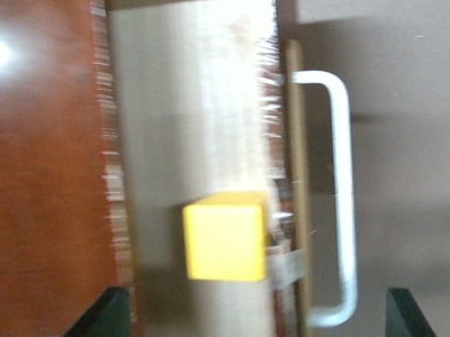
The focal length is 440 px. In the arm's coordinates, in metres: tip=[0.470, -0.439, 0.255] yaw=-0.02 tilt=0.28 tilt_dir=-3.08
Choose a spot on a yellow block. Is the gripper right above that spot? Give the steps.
Yellow block: at (223, 222)
Going straight down, the gripper lands at: (350, 167)
Gap right in the picture ~ -0.059 m
Gap up in the picture ~ -0.006 m
Picture right, in the arm's axes = (cos(yaw), sin(yaw)) = (cos(-0.02), sin(-0.02)) = (1.000, -0.020)
Picture up, in the arm's axes = (-sin(yaw), cos(yaw)) = (0.020, 1.000)
Move = gap right * picture right + gap up * picture up = -0.059 * (1.000, -0.020) + (-0.006) * (0.020, 1.000) = (-0.059, -0.005) m
Target = tip + move = (0.470, -0.439) + (-0.059, -0.005) = (0.411, -0.444) m
Length of the move = sqrt((-0.059)**2 + (-0.005)**2) = 0.059 m
Lined up (within 0.02 m)? 0.059 >= 0.02, so no
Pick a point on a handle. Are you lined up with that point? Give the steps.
Handle: at (333, 316)
Going straight down, the gripper lands at: (350, 167)
Gap right in the picture ~ 0.008 m (measured in the arm's xy plane; from this camera angle, the point appears left of the landing spot)
Gap up in the picture ~ -0.068 m
Picture right, in the arm's axes = (cos(yaw), sin(yaw)) = (cos(-0.02), sin(-0.02)) = (1.000, -0.020)
Picture up, in the arm's axes = (-sin(yaw), cos(yaw)) = (0.020, 1.000)
Move = gap right * picture right + gap up * picture up = 0.008 * (1.000, -0.020) + (-0.068) * (0.020, 1.000) = (0.007, -0.068) m
Target = tip + move = (0.470, -0.439) + (0.007, -0.068) = (0.477, -0.507) m
Length of the move = sqrt(0.007**2 + (-0.068)**2) = 0.068 m
Lined up (within 0.02 m)? 0.068 >= 0.02, so no
